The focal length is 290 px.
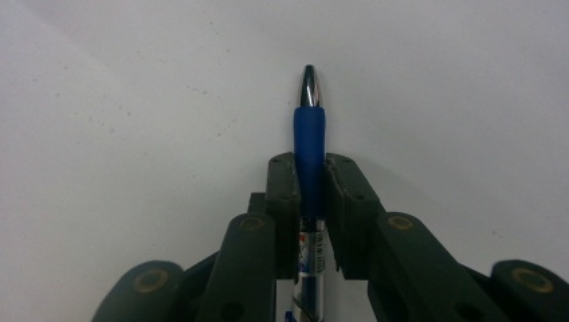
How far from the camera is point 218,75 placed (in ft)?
0.358

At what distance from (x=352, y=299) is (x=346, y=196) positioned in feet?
0.190

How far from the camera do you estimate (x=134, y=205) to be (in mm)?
109

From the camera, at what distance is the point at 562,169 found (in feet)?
0.347

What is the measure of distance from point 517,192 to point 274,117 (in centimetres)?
9.3

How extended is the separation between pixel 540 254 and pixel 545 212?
0.050 ft

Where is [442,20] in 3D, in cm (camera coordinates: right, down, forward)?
(5.9, -5.2, 10.7)

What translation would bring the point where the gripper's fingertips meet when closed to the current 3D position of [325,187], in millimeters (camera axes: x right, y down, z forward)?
(3, 1, -28)

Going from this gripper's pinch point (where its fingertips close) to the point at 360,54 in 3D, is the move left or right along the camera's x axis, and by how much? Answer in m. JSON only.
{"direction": "right", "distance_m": 0.019}

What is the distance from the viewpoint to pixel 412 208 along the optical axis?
10.7 centimetres

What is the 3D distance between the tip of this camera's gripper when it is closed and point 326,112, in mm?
26

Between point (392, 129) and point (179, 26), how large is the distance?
0.089m

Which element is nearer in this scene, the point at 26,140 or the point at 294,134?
the point at 294,134

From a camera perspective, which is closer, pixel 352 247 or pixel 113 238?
pixel 352 247

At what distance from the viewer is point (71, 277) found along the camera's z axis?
0.358ft

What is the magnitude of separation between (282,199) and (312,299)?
0.118 feet

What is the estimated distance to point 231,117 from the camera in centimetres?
10.9

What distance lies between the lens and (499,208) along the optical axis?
4.17 inches

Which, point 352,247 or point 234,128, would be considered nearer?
point 352,247

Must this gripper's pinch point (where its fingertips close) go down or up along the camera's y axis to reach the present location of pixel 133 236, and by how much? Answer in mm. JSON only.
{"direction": "down", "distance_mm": 22}

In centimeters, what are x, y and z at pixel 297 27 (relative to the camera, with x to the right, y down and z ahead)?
(0.5, -5.0, 10.9)

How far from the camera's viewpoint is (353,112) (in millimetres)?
108

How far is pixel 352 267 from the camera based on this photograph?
2.81 inches

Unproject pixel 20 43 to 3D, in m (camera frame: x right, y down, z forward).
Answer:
(-0.101, -0.045, 0.111)

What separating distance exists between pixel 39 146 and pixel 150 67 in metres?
0.052
